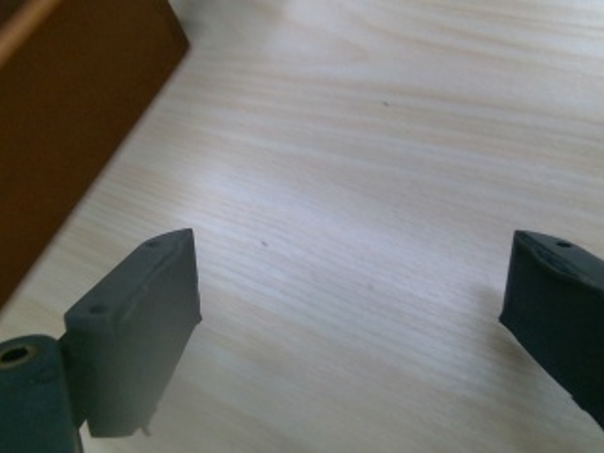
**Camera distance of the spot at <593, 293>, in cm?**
~6.6 centimetres

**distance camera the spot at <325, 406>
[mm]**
~114 millimetres

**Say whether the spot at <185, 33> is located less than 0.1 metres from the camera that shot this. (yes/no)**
no

